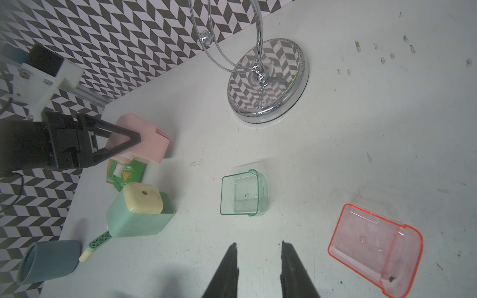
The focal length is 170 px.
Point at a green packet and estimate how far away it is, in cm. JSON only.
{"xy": [121, 174], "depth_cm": 34.6}
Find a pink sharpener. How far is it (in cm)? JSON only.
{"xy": [148, 152], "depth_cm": 31.2}
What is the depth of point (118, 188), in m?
0.365
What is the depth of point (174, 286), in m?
0.254
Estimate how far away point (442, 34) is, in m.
0.196
